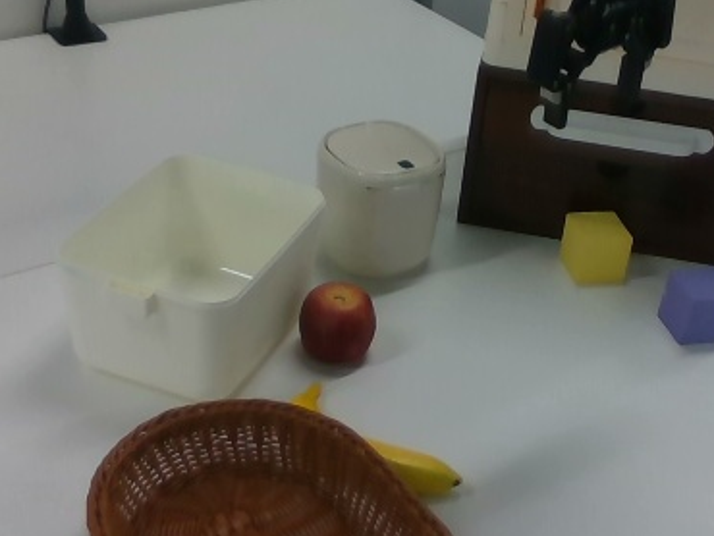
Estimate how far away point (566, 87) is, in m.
0.961
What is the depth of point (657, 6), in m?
0.993
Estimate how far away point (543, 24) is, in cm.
93.4
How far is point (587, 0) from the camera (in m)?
0.931
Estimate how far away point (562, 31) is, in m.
0.923
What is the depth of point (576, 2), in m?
0.941
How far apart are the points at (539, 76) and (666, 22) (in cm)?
13.9
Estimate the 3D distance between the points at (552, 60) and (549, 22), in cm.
3.0
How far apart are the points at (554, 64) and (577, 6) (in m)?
0.051
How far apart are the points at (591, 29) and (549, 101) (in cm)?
6.8
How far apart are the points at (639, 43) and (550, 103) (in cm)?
9.3
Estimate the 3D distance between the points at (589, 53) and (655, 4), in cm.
9.1
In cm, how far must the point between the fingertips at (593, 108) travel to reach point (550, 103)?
6.1
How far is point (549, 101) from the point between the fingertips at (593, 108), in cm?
6.1
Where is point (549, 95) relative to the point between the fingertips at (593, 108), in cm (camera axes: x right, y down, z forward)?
-4.4, -0.5, -4.4
